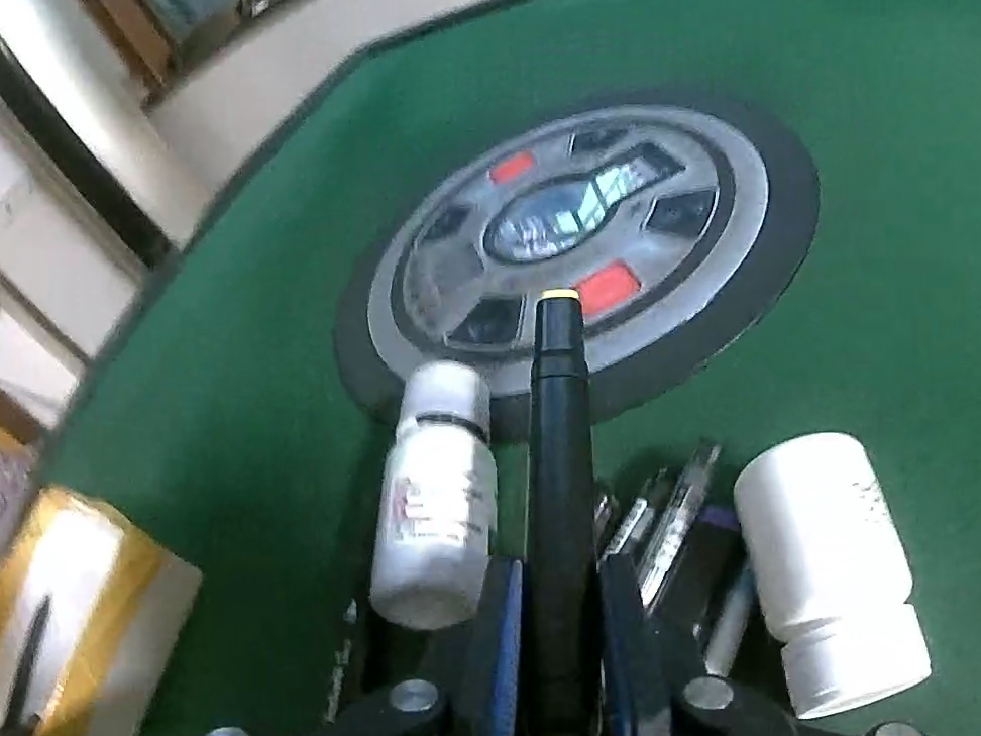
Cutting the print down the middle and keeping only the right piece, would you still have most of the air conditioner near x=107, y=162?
no
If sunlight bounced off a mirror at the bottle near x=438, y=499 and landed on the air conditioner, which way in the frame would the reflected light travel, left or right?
left
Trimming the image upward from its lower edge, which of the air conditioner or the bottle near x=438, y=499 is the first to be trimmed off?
the bottle
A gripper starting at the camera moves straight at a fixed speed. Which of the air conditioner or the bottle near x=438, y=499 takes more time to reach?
the air conditioner
